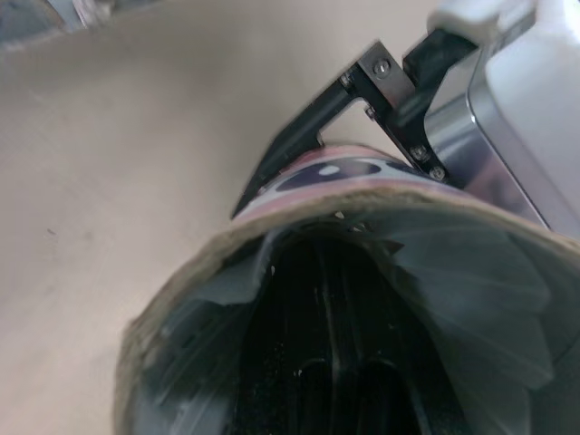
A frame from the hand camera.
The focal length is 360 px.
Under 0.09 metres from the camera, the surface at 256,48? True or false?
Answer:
false
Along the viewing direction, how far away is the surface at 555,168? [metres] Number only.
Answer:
0.067
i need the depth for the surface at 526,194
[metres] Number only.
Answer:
0.072
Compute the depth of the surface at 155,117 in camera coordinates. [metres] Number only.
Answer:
0.165
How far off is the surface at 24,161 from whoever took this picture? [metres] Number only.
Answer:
0.142
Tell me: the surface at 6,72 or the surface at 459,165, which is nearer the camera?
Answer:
surface at 459,165
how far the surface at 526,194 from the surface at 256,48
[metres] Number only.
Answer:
0.163
